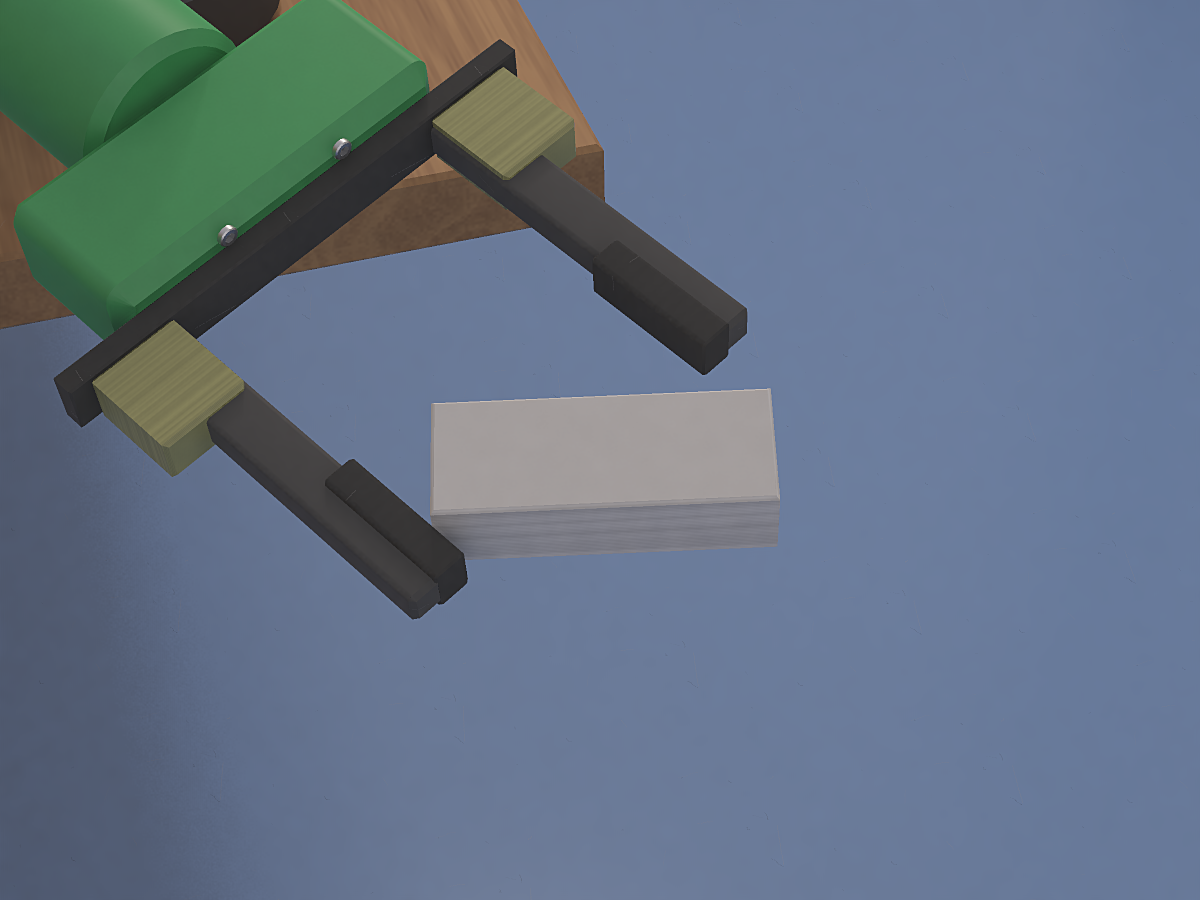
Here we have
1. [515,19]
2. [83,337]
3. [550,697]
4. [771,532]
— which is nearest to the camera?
[771,532]

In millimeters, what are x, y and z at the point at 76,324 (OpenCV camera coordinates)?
(-436, -105, 1984)

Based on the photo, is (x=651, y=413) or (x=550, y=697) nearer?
(x=651, y=413)

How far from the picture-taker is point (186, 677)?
1668 mm

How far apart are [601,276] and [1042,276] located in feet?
5.04

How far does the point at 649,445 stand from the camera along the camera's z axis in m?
0.49

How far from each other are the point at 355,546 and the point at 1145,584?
1316 mm

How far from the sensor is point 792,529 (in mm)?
1776

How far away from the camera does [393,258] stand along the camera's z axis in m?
2.05

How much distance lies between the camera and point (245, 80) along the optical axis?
1.792 feet

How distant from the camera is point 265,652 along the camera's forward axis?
1686mm

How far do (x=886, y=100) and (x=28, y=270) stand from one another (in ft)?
5.03

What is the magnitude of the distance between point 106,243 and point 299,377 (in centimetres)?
141.0

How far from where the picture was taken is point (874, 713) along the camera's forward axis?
5.351ft

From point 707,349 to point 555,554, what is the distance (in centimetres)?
5.6

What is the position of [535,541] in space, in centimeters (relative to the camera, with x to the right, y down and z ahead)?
(-1.3, 1.9, 49.6)

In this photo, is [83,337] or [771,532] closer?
[771,532]

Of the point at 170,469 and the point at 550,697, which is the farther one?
the point at 550,697

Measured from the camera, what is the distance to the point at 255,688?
1.66 metres

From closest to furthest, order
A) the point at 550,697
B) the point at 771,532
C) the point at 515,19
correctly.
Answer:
the point at 771,532 → the point at 515,19 → the point at 550,697

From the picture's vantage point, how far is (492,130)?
0.55m

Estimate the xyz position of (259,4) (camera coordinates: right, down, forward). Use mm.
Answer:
(-126, -165, 880)

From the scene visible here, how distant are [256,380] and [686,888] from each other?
622 mm
